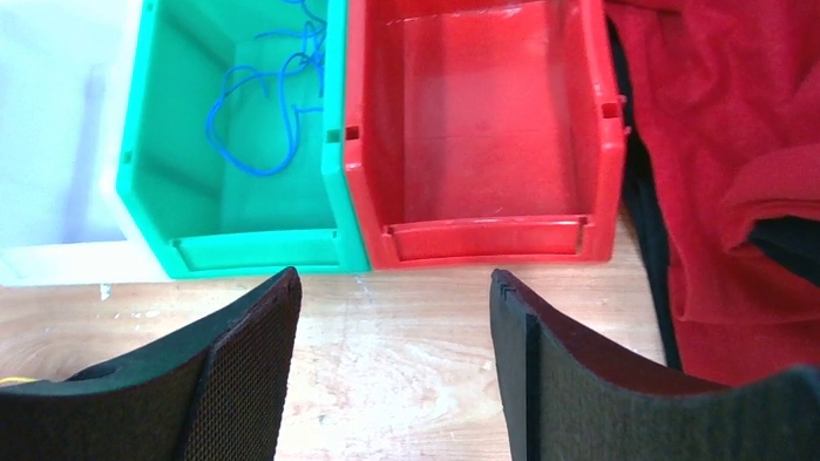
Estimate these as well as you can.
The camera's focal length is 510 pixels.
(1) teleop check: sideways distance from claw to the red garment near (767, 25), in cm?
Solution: About 16.9 centimeters to the right.
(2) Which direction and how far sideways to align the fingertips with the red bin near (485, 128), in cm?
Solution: 4.6 centimeters to the right to line up with the red bin near (485, 128).
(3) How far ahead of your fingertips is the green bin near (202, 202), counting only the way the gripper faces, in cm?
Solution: 12.2 centimeters along the approach axis.
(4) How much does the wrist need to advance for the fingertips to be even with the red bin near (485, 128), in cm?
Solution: Estimated 15.4 centimeters.
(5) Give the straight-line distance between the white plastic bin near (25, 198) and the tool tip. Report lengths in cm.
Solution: 30.2 centimeters.
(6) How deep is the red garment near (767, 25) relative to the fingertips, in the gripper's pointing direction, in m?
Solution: 0.138 meters from the fingertips.
